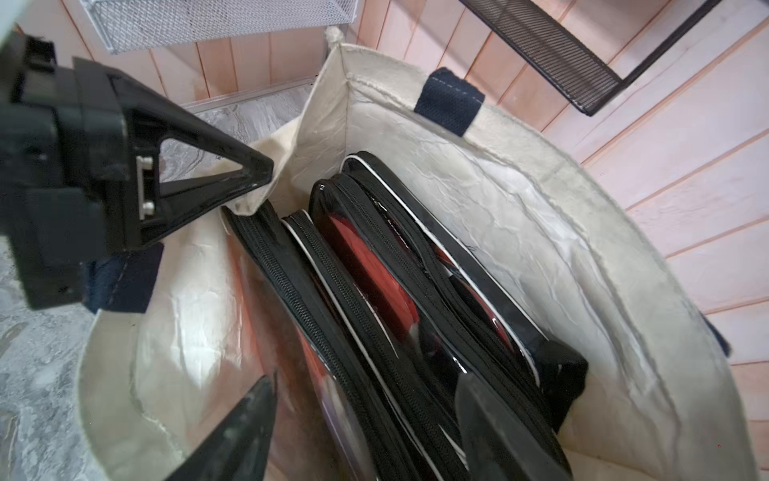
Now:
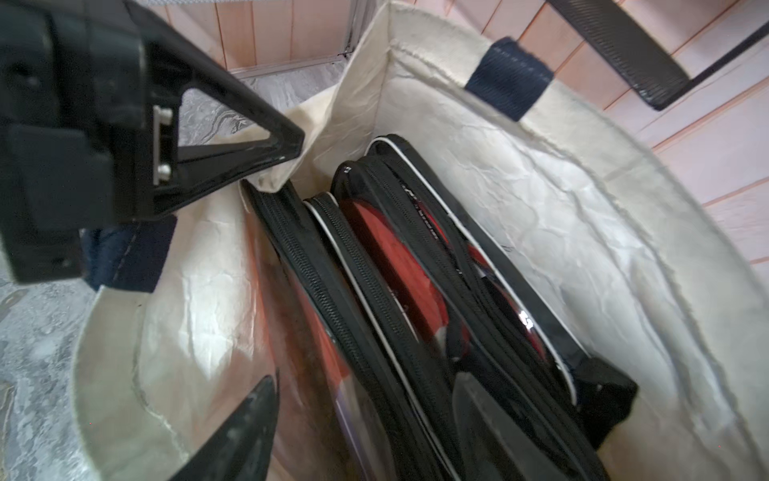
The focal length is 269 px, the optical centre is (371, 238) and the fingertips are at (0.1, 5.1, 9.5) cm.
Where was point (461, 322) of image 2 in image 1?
[428, 321]
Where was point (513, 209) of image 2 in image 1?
[472, 212]
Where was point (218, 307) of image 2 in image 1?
[206, 322]
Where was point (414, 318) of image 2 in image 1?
[386, 318]
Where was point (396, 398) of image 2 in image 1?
[371, 401]
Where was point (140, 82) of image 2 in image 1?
[124, 146]
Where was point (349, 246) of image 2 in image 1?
[322, 257]
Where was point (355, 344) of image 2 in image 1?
[330, 349]
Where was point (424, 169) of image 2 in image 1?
[392, 181]
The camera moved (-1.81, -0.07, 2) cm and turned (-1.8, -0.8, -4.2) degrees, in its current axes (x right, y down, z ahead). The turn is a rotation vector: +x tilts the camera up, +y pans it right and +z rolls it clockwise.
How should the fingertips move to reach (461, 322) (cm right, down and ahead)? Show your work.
Match in image 1: (428, 321)
Lens distortion: small
Without the rotation = (428, 321) rotated by (1.8, 0.8, 4.2) degrees = (425, 316)
Parallax in x = 425 - 461 = -36 px
Pixels from centre = 425 - 371 = 54 px
Depth = (focal length * move right - pixels from centre * move ahead) / parallax = (269 * (-1.81) - 54 * 2) / (-36) = (-486.89 - 108) / (-36) = -594.89 / (-36) = 16.5 cm
Right of the camera ≈ 5.6 cm
Down from the camera ≈ 4.9 cm
Offset = (right, down, depth) - fingertips = (5.6, 4.9, 16.5) - (0.1, 5.1, 9.5) = (5.5, -0.2, 7.0) cm
Would the fingertips close on that exact spot? no
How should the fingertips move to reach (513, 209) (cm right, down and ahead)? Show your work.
Match in image 1: (472, 212)
Lens distortion: small
Without the rotation = (472, 212) rotated by (1.8, 0.8, 4.2) degrees = (479, 211)
Parallax in x = 479 - 513 = -34 px
Pixels from centre = 479 - 371 = 108 px
Depth = (focal length * move right - pixels from centre * move ahead) / parallax = (269 * (-1.81) - 108 * 2) / (-34) = (-486.89 - 216) / (-34) = -702.89 / (-34) = 20.7 cm
Right of the camera ≈ 11.0 cm
Down from the camera ≈ -2.1 cm
Offset = (right, down, depth) - fingertips = (11.0, -2.1, 20.7) - (0.1, 5.1, 9.5) = (10.9, -7.2, 11.2) cm
Would the fingertips close on that exact spot? no
